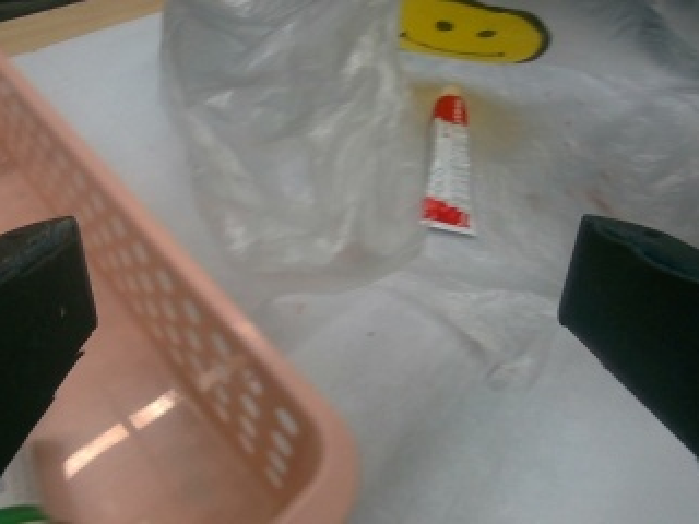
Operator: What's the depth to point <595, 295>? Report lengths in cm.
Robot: Somewhere near 8 centimeters.
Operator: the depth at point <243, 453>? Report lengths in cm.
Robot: Roughly 17 centimeters from the viewpoint.
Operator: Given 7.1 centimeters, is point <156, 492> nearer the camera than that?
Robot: no
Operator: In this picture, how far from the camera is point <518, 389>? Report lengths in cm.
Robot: That's 22 centimeters.
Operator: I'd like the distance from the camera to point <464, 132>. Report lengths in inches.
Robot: 13 inches from the camera.
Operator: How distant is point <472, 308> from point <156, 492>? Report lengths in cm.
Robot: The distance is about 17 centimeters.
